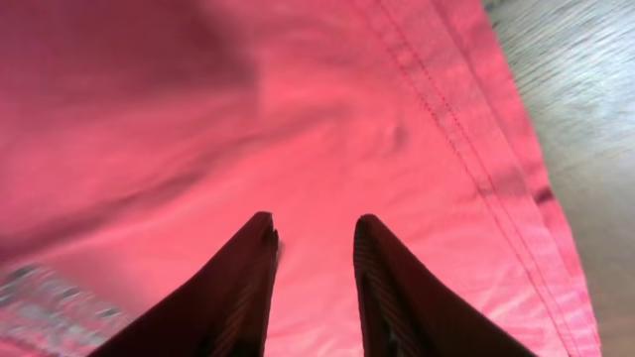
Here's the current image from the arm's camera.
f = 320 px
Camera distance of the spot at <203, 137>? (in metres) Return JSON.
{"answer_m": 0.16}
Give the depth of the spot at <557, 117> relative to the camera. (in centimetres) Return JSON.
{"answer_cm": 13}
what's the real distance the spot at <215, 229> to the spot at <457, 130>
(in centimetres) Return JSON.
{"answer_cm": 15}
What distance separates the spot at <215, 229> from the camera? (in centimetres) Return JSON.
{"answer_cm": 21}
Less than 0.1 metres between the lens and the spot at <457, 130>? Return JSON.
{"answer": false}
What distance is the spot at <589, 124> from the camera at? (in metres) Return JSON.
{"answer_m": 0.13}
